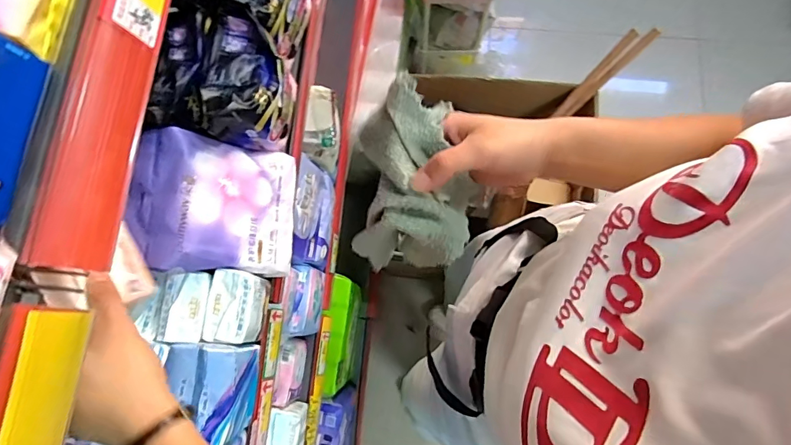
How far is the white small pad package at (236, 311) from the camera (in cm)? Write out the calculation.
Edges: (242, 271), (230, 344)
Actual span ≈ 9.0 cm
Span in pixels = √((242 − 230)² + (344 − 271)²) = 74 px
Focal length ≈ 440 px
Distance = focal length × actual span ÷ span in pixels = 440 × 9.0 ÷ 74 = 53.5 cm
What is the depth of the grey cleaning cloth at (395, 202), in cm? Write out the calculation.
Edges: (399, 72), (387, 265)
Actual span ≈ 16.8 cm
Span in pixels = √((399 − 387)² + (265 − 72)²) = 193 px
Distance = focal length × actual span ÷ span in pixels = 440 × 16.8 ÷ 193 = 38.3 cm
